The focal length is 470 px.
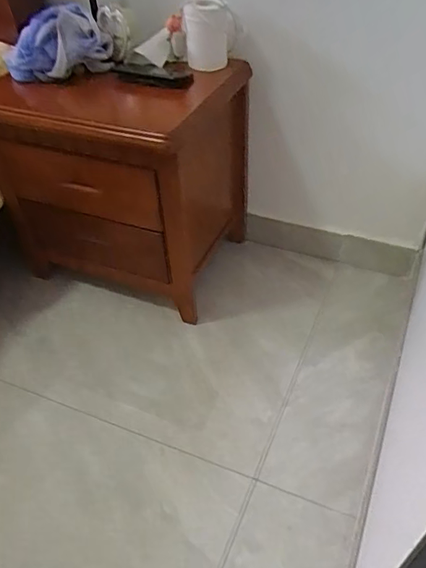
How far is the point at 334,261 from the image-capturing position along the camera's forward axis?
1.307 metres

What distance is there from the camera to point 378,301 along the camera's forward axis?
119.8 cm

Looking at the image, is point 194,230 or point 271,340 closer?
point 194,230

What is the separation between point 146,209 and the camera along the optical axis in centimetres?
97.4

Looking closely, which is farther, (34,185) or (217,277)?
(217,277)

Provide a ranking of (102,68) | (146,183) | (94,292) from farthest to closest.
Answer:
(94,292), (102,68), (146,183)

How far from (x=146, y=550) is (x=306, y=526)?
0.936 ft

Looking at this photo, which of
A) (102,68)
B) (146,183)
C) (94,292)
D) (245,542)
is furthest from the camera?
(94,292)

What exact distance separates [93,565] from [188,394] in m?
0.371

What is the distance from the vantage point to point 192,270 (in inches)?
41.71

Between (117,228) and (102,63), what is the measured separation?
336 mm

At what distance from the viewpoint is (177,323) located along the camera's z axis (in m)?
1.156

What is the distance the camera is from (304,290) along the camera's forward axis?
1.246m

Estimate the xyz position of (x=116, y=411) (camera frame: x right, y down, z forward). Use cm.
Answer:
(-20.3, 27.1, 98.8)

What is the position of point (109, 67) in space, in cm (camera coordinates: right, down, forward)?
(-21.7, -45.0, 103.1)

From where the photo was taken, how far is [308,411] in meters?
0.988

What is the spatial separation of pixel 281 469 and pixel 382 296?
0.549 meters

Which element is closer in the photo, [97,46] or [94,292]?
[97,46]

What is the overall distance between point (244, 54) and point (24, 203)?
1.893 feet

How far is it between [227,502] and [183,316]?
46.0cm

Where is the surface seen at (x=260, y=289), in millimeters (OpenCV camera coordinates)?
(128, 16, 1265)

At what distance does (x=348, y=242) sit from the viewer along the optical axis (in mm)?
1272

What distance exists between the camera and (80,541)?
2.661ft
